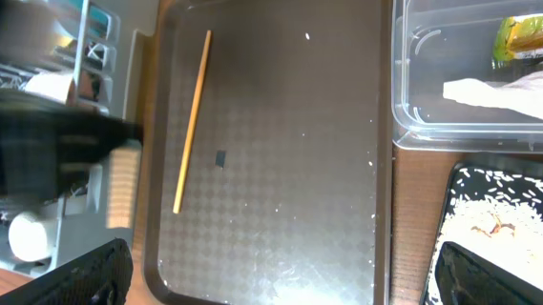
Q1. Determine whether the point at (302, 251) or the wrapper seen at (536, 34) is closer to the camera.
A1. the wrapper seen at (536, 34)

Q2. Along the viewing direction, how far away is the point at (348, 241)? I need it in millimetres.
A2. about 315 mm

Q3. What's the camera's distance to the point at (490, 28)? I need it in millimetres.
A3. about 284 mm

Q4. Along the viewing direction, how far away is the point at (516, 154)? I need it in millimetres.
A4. about 270 mm

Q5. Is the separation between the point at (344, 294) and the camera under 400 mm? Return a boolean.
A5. true

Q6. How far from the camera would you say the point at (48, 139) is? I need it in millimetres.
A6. about 180 mm

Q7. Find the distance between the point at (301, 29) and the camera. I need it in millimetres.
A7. about 359 mm

